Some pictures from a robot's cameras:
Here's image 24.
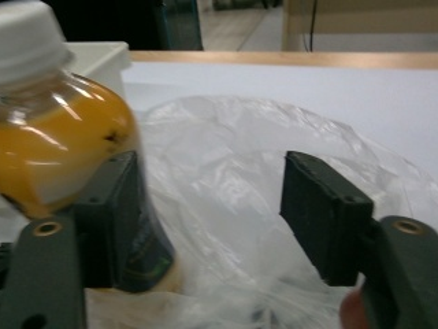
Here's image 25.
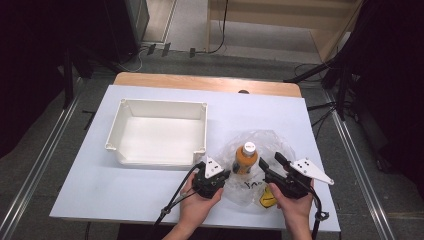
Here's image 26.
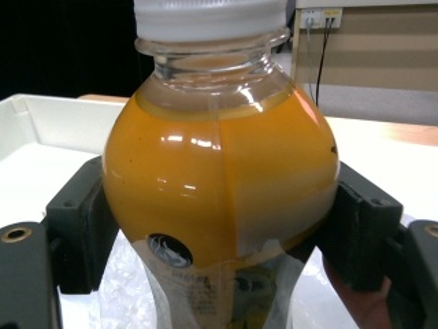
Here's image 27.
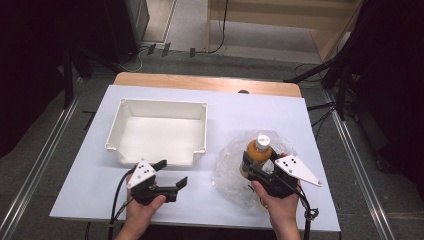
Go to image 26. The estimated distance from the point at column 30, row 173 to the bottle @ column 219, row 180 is 0.44 m.
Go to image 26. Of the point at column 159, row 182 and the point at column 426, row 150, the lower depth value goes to the point at column 159, row 182.
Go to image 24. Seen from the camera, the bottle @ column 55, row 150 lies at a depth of 0.09 m.
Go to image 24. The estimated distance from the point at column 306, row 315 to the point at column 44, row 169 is 0.15 m.
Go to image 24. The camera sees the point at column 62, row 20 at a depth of 1.22 m.
